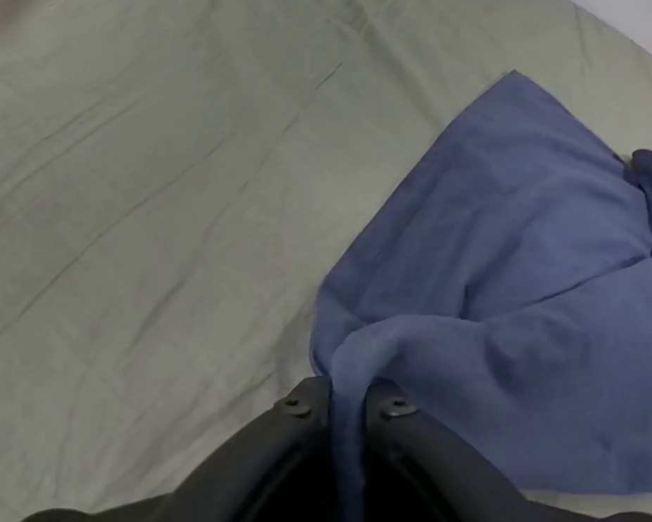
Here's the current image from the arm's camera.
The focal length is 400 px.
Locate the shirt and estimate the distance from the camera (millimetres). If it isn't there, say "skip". (535, 308), 209mm
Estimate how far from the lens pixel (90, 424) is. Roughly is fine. That's 145mm.
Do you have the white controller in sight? no
